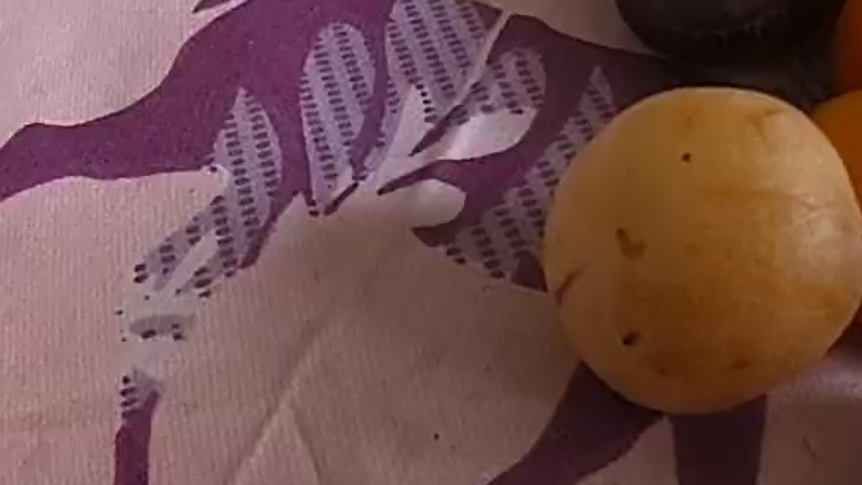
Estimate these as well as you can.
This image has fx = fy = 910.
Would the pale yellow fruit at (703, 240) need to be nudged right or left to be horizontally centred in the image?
left
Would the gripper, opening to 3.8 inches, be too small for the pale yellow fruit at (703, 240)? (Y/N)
N
